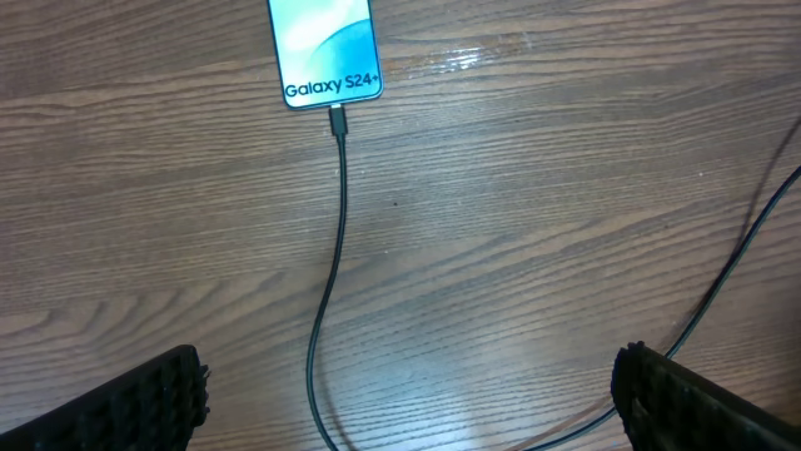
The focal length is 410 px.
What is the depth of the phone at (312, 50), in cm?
30.2
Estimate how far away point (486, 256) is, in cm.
32.3
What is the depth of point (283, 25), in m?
0.297
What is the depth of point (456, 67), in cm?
31.2
